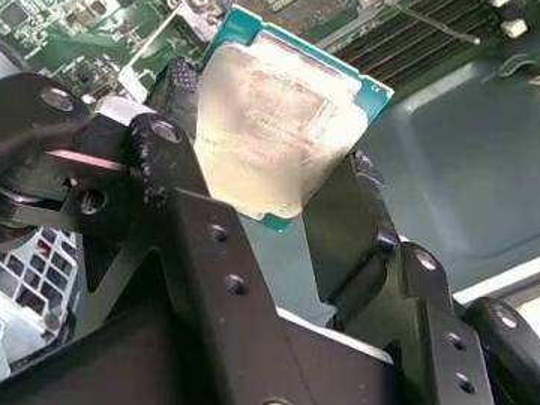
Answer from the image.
**Question:** For my depth test, please say which of point (143, 63) and the cpu at (275, 131) is the farther object.
**Answer:** Point (143, 63)

**Question:** Find the real distance, not the image one, between the cpu at (275, 131) and point (143, 63).
**Answer:** 20 centimeters

**Question:** Estimate the camera's range to point (54, 320).
**Answer:** 35 centimeters

**Question:** For my depth test, please say which of point (342, 338) and point (417, 203) is the farther object.
**Answer:** Point (417, 203)

**Question:** Which is at less depth: point (530, 248) or point (50, 150)?
**Answer:** Point (50, 150)

